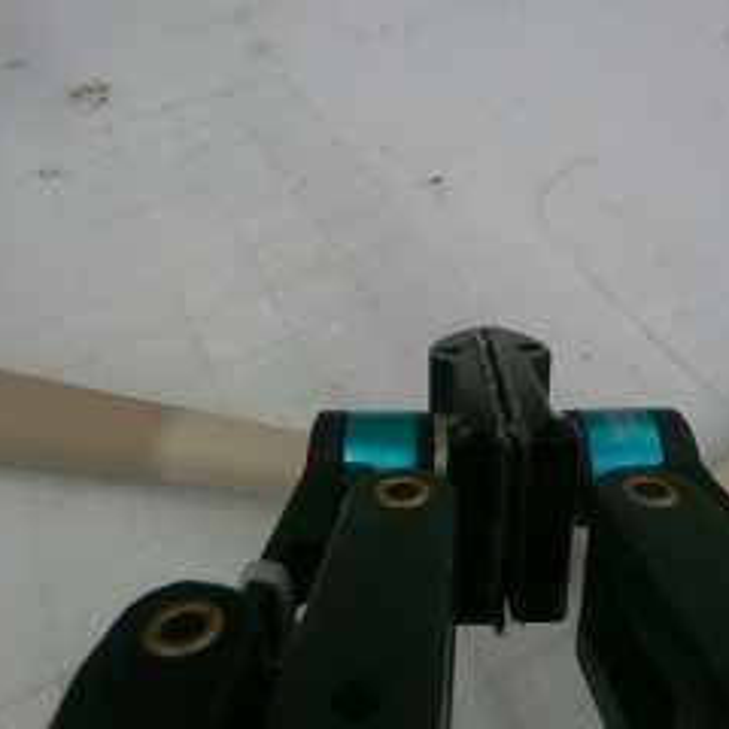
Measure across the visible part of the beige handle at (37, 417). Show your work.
Physical span ≈ 1.9 cm
Opposite edges: (31, 463), (42, 382)
Apparent span = sqrt((42 - 31)^2 + (463 - 382)^2) = 82 px
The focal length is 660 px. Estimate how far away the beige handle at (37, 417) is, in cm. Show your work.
Depth = focal length * physical span / apparent span = 660 * 1.9 / 82 = 15.3 cm
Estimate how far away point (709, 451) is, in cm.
14.7
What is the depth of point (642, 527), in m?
0.062
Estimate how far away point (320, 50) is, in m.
0.281
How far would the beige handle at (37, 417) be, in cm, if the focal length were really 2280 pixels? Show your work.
Depth = focal length * physical span / apparent span = 2280 * 1.9 / 82 = 52.8 cm
